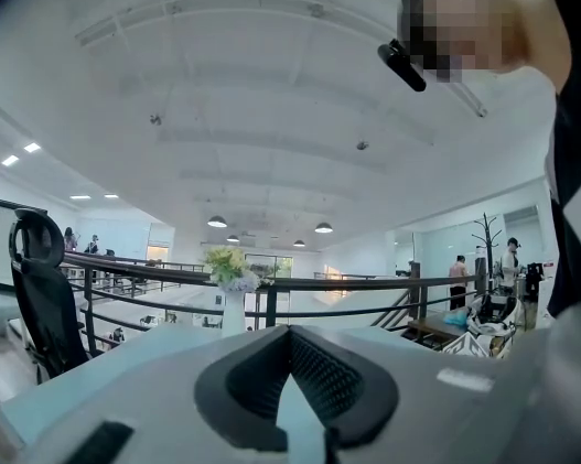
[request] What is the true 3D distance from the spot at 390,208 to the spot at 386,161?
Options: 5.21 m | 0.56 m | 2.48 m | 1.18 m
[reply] 1.18 m
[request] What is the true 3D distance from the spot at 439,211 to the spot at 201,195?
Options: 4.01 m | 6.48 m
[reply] 6.48 m
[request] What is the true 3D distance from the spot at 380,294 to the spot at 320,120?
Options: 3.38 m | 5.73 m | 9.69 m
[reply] 3.38 m
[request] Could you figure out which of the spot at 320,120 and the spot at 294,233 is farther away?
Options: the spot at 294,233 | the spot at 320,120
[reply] the spot at 294,233
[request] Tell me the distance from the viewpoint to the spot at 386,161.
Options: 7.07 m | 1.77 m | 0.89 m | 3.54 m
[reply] 3.54 m
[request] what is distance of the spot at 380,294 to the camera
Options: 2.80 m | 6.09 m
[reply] 2.80 m
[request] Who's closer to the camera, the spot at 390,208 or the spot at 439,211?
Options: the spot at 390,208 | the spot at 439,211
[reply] the spot at 439,211
